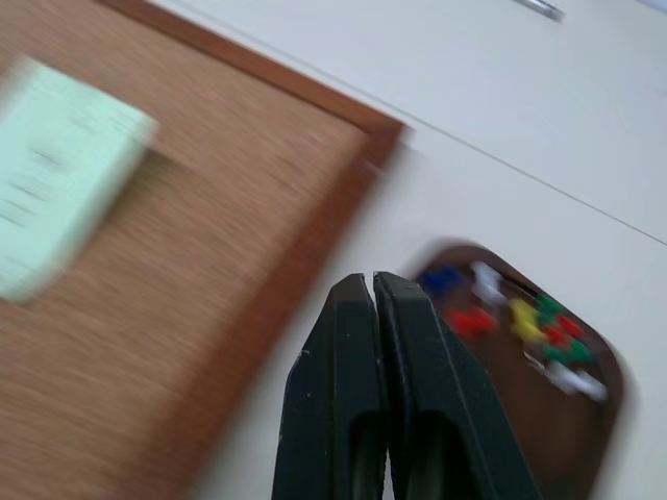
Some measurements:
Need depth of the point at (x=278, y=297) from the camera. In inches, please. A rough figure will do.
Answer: Approximately 6 in.
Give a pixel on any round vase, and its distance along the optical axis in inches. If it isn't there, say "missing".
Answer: missing
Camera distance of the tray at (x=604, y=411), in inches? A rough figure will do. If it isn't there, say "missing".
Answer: Approximately 6 in.
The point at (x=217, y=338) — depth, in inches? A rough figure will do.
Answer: Approximately 5 in.
